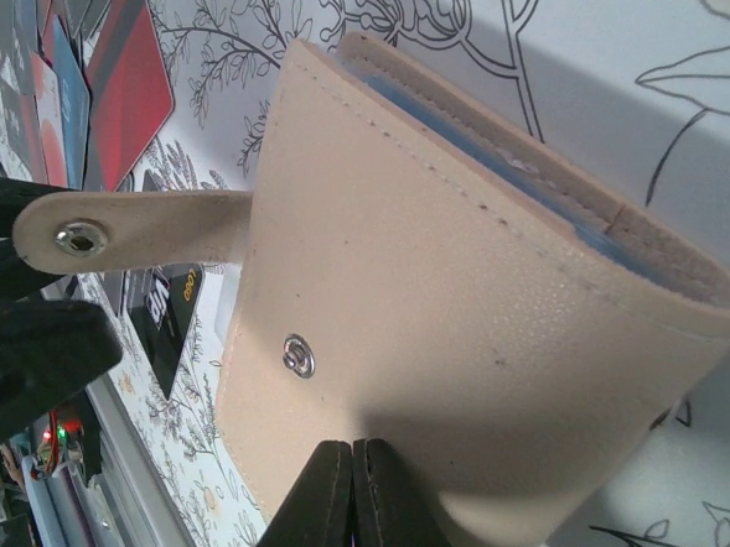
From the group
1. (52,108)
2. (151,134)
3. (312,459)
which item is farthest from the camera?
(52,108)

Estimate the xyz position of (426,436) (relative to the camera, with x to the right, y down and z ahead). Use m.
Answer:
(0.009, 0.024, 0.079)

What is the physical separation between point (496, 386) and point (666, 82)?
0.04 metres

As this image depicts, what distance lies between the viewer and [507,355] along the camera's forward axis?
6.5 centimetres

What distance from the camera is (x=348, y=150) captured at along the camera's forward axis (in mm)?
77

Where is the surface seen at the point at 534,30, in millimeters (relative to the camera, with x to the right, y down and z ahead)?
(23, -33, 73)

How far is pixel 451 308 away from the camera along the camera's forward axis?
0.228 ft

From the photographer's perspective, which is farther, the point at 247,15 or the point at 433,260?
the point at 247,15

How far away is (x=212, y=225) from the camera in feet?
0.39

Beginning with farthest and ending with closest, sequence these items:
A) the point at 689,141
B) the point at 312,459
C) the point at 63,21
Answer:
the point at 63,21 → the point at 312,459 → the point at 689,141

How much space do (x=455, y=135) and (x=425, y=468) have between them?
5.0 centimetres

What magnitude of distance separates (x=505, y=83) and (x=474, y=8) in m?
0.01

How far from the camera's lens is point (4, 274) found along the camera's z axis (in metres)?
0.12

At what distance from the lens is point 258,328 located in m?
0.11

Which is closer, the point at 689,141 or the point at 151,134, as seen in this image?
the point at 689,141

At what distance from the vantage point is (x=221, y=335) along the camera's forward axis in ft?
0.56

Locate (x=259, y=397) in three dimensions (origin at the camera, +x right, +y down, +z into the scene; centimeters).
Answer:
(-2.4, 2.8, 11.9)

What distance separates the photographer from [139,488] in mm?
289

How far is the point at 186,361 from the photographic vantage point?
200 mm

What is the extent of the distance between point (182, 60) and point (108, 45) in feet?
0.22

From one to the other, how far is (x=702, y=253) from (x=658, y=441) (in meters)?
0.03

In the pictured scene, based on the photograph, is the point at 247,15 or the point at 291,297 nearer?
the point at 291,297

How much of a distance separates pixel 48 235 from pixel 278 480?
73mm
